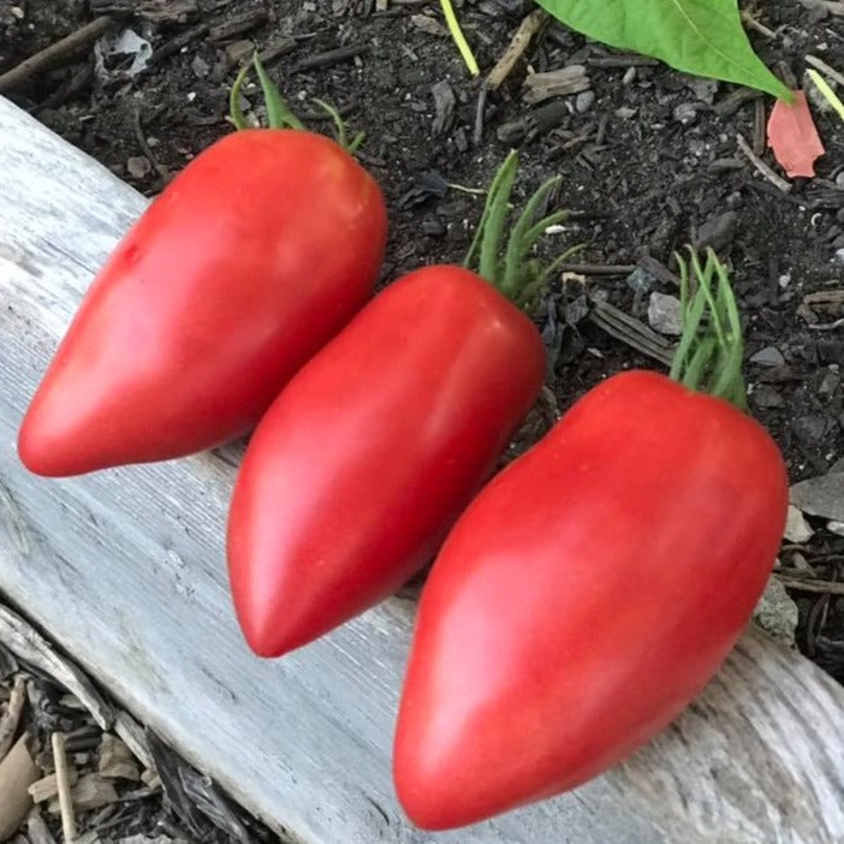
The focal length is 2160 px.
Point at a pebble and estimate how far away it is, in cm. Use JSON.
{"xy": [777, 613], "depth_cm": 52.5}
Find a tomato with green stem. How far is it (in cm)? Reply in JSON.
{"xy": [592, 584], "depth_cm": 39.4}
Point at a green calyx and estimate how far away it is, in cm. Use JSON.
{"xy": [709, 331], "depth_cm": 45.1}
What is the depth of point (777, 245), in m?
0.596
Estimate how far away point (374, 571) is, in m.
0.416
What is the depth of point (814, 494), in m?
0.561
